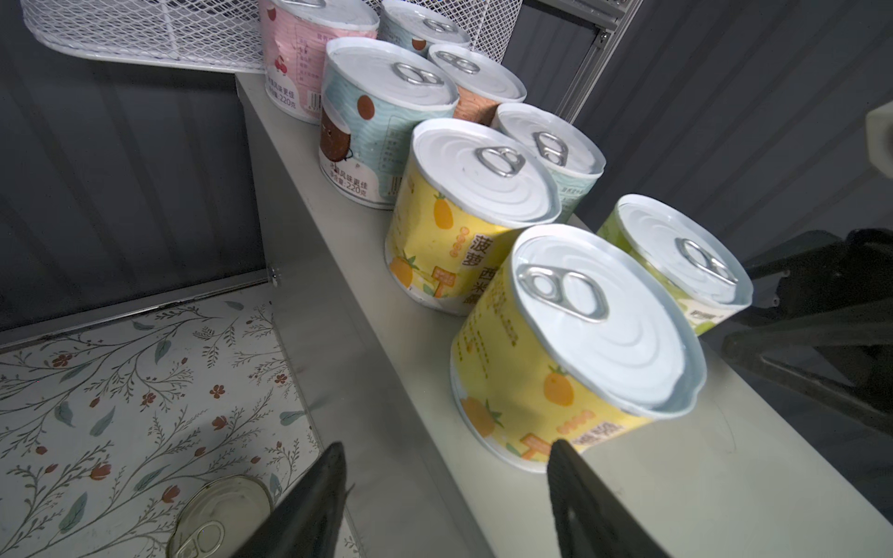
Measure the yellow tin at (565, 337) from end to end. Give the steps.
Physical span ≈ 9.4 cm
Edge pixels: (452, 384), (669, 296)
Span in pixels = √((669 - 452)² + (384 - 296)²) = 234 px
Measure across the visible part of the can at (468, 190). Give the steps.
Physical span ≈ 9.5 cm
Edge pixels: (392, 274), (514, 141)
Span in pixels = √((514 - 392)² + (274 - 141)²) = 180 px
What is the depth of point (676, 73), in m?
0.571
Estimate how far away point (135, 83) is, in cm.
30.9
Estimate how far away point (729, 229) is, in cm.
56.5
